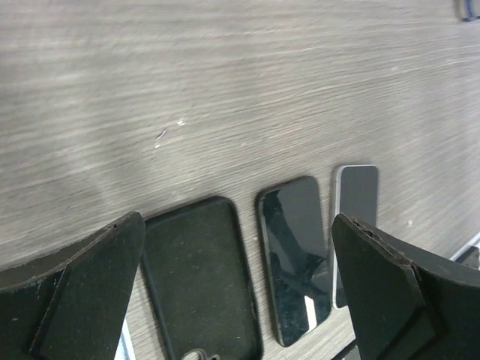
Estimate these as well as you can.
How far are you from the matte black phone case at x=193, y=258? Measure from the fingertips.
(A) 4.6 cm
(B) 10.0 cm
(B) 10.0 cm
